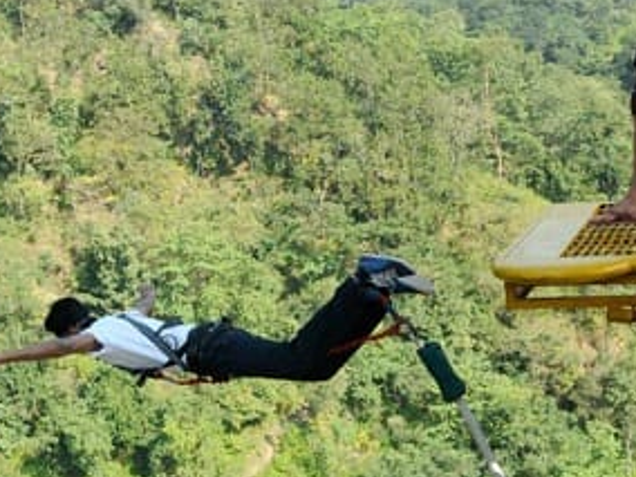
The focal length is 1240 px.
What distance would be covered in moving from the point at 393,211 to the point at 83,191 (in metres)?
4.42

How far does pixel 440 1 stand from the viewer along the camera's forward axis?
39.2 metres

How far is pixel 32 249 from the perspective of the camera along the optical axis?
54.0 ft

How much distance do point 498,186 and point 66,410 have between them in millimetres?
8215

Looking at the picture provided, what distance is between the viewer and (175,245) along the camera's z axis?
51.8 feet

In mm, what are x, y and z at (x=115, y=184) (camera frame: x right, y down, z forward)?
(-2885, -763, 17533)

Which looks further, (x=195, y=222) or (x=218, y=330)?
(x=195, y=222)

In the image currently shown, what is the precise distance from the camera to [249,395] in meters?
15.2

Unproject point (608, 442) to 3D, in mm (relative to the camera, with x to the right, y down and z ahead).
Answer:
(3534, 2493, 15209)

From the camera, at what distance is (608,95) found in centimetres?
2398

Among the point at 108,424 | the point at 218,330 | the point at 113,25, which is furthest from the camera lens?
the point at 113,25

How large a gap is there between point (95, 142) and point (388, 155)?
4.29m

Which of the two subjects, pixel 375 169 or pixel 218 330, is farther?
pixel 375 169

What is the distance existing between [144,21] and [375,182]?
5736 millimetres

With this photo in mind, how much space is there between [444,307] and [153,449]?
14.8ft

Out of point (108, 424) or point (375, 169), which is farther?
point (375, 169)

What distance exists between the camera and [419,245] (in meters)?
17.0

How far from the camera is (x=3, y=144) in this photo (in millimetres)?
17261

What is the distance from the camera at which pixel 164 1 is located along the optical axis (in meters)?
21.7

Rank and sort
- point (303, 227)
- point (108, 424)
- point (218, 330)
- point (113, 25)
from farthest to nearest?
point (113, 25), point (303, 227), point (108, 424), point (218, 330)

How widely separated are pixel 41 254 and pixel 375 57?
22.1 ft

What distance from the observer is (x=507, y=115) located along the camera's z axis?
21245 mm

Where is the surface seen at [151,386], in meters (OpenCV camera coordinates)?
(-2.01, 1.78, 14.73)
